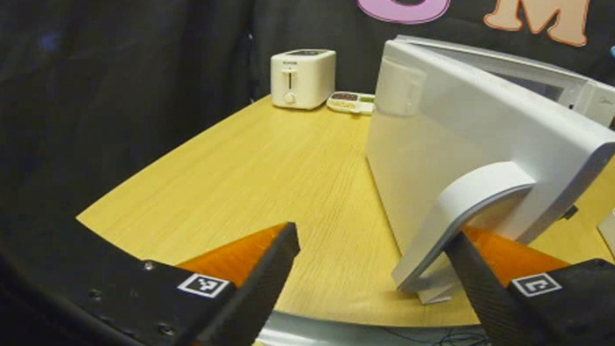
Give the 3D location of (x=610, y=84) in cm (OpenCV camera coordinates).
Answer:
(92.1, -26.6, 43.9)

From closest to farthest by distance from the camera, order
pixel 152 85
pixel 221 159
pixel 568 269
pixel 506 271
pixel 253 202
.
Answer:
pixel 568 269
pixel 506 271
pixel 253 202
pixel 221 159
pixel 152 85

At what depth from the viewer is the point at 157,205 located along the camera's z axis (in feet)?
1.134

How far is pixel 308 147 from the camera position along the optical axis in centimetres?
49.6

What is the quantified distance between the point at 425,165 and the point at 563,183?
0.136 metres

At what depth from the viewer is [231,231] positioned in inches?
12.50

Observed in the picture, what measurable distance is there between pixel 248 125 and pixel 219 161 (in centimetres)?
15.6

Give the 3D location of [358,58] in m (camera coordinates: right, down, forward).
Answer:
(0.140, -0.376, 0.744)

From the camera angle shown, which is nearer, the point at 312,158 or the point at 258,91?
the point at 312,158

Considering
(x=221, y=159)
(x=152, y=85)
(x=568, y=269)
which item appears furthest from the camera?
(x=152, y=85)

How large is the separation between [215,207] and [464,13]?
2.508ft

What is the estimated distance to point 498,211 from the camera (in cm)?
12.3

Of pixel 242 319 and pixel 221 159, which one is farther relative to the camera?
pixel 221 159

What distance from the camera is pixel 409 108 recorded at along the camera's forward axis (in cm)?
24.8

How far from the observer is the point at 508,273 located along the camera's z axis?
8.3 cm

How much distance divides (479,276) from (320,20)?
82.4cm

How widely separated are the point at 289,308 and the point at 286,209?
0.489ft

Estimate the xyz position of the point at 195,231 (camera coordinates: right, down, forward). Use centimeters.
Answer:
(-13.5, 8.1, 31.3)

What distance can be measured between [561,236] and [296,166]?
417mm

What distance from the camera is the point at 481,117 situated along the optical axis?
136mm

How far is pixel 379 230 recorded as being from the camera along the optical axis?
318 millimetres

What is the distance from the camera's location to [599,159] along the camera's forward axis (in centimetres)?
6.7

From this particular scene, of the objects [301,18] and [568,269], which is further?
[301,18]
